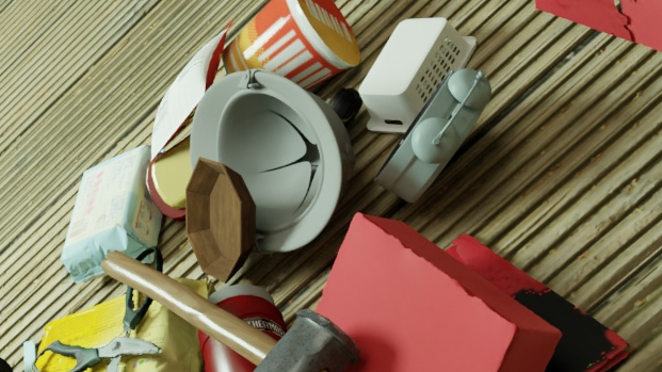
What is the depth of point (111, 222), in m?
1.185
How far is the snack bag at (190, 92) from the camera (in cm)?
114.9
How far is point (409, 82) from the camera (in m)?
1.006
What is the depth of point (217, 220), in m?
1.010
